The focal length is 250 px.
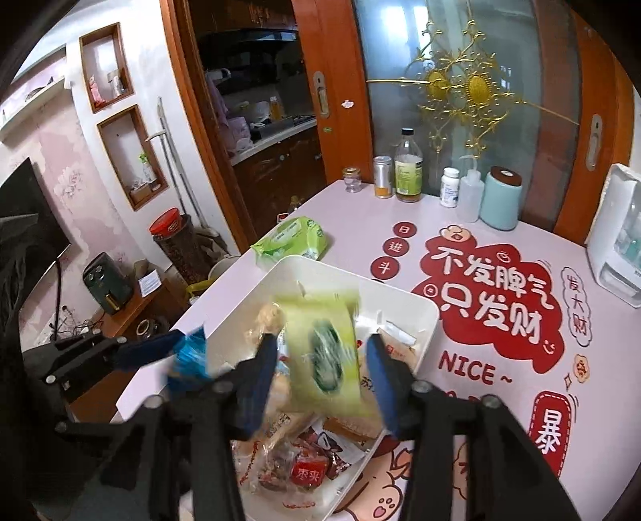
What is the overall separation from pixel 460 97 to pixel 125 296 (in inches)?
65.98

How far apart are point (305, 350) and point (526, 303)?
443 mm

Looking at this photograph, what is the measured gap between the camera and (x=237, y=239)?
1390 mm

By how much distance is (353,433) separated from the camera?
218 millimetres

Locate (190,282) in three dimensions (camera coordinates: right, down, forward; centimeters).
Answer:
(-81.0, 4.1, 135.5)

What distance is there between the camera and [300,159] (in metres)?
1.645

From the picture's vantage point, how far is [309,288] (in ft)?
1.360

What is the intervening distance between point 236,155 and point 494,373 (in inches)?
56.10

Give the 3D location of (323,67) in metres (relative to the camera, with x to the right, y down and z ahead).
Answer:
(0.005, -0.613, 0.529)

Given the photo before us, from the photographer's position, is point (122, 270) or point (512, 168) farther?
point (122, 270)

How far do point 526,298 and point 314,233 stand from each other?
1.453 ft

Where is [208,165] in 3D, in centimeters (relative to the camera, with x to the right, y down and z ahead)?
(-56.5, -55.3, 104.2)

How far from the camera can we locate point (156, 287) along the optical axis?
1.124m

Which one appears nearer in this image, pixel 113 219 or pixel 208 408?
pixel 208 408

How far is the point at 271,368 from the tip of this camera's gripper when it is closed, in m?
0.039

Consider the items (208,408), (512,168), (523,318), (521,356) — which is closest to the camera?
(208,408)

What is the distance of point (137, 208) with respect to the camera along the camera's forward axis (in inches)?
44.54

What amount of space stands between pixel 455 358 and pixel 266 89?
7.579 feet

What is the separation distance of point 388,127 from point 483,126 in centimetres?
27.3

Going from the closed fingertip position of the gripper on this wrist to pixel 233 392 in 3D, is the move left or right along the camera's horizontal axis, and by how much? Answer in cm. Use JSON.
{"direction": "left", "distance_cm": 3.2}

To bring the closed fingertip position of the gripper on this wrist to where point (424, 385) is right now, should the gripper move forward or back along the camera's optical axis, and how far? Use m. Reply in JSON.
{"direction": "back", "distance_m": 0.053}

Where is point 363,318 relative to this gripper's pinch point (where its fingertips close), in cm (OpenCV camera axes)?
(6.5, 2.9, 24.6)

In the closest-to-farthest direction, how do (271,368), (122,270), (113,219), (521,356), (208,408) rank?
(208,408), (271,368), (521,356), (113,219), (122,270)

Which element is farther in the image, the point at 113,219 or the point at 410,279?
the point at 113,219

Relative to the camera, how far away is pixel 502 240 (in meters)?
0.455

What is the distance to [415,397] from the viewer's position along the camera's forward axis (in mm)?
71

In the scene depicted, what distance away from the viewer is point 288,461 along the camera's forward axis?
0.225 metres
